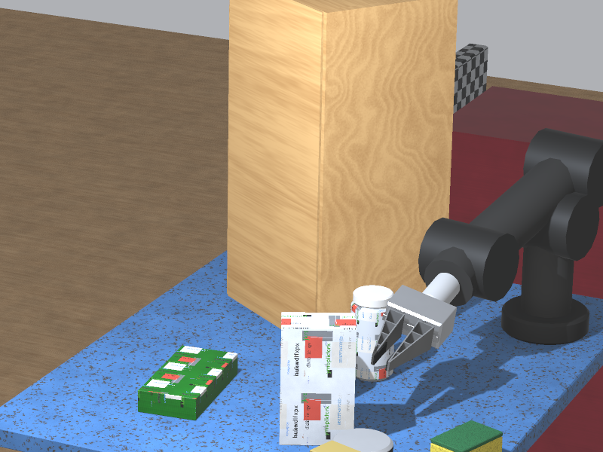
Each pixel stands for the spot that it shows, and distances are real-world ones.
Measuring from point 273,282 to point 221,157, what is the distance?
3.521 m

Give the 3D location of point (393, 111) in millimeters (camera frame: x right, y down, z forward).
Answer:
(137, -170, 3525)

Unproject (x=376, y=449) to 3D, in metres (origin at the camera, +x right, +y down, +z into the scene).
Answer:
(0.100, 0.299, 3.178)

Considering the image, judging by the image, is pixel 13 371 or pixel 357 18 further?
pixel 13 371

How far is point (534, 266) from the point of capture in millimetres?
3617

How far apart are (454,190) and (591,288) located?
1.091 ft

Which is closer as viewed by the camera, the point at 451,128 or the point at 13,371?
the point at 451,128

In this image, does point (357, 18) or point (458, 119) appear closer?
point (357, 18)

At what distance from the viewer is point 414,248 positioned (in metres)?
3.623

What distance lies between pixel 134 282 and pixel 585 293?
1811 millimetres

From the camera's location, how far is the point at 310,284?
11.704 ft

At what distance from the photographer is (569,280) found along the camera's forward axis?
3634 millimetres

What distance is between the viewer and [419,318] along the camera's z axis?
3355 millimetres

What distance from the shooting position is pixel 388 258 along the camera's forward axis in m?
3.603

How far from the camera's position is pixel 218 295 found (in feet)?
12.452

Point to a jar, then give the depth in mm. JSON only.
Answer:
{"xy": [370, 331], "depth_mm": 3448}

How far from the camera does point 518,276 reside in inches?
184.88

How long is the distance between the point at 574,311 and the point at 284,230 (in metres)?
0.468
